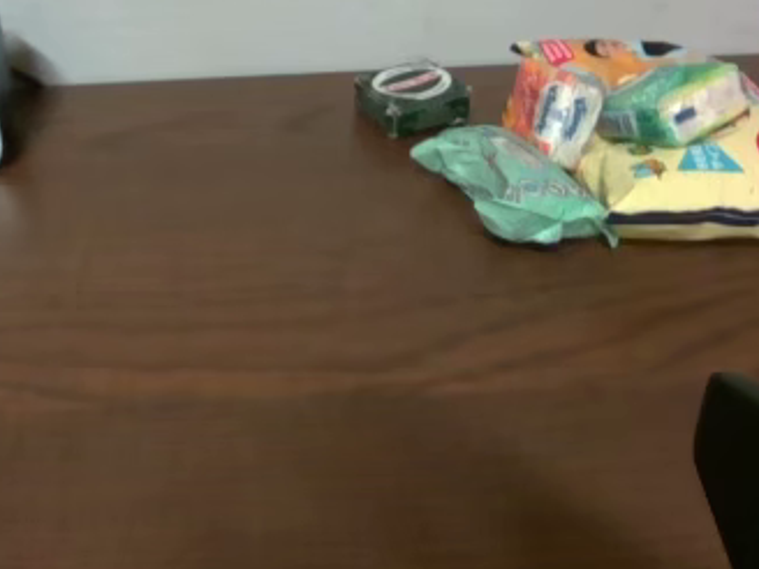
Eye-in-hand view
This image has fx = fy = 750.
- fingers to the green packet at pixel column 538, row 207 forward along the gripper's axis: 11 inches
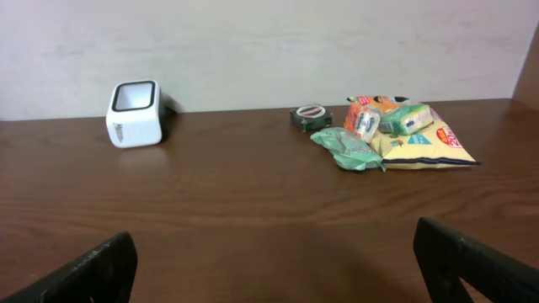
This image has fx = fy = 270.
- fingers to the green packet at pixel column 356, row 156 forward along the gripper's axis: 11 inches
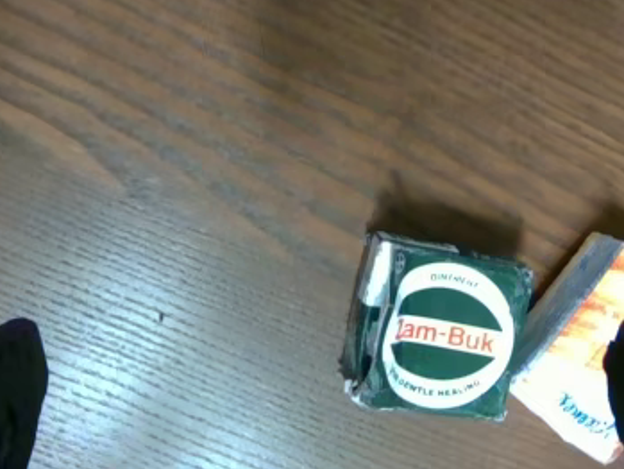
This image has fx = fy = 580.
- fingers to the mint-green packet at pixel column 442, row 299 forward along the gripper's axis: 4 inches
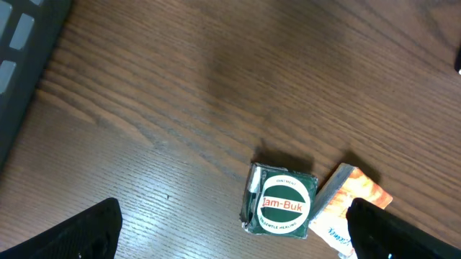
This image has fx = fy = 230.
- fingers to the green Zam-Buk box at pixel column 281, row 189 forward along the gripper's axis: 4 inches
